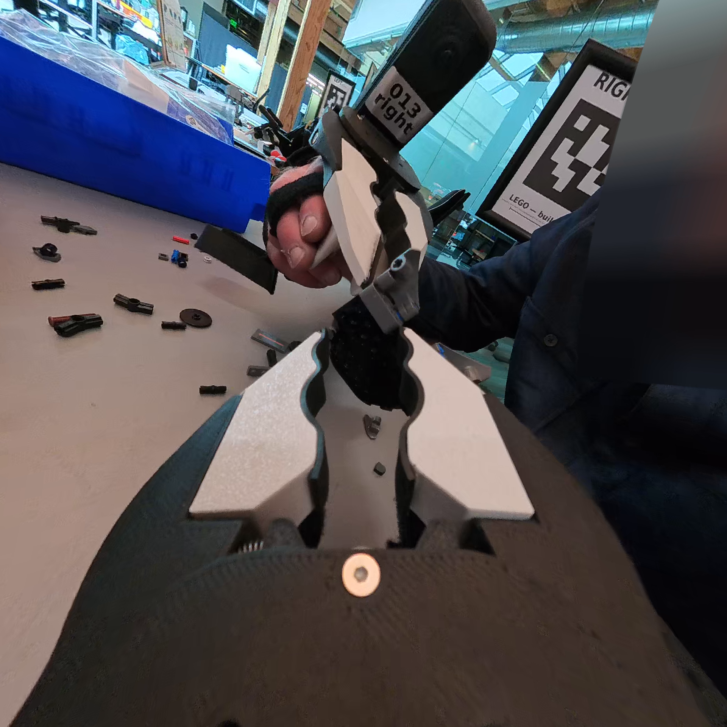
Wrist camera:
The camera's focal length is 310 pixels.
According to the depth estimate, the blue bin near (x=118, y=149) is 32 centimetres from the camera.
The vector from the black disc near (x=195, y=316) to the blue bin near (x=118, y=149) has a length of 23 centimetres.
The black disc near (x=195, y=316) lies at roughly 26 centimetres from the camera.
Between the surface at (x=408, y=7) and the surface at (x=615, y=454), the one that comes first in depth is the surface at (x=615, y=454).
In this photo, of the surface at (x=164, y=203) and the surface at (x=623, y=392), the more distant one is the surface at (x=164, y=203).
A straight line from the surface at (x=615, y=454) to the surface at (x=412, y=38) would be 37 centimetres long.
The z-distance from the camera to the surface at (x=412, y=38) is 18 centimetres.
